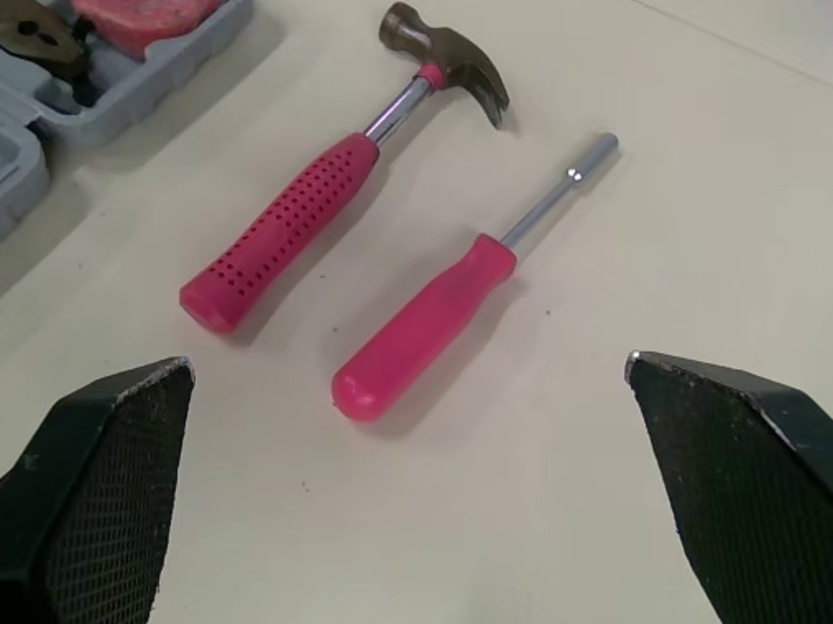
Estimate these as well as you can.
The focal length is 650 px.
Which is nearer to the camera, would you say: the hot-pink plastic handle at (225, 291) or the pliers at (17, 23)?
the hot-pink plastic handle
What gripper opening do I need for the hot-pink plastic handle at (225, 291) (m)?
about 0.019 metres
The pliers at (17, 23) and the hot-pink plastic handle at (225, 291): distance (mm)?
about 157 millimetres
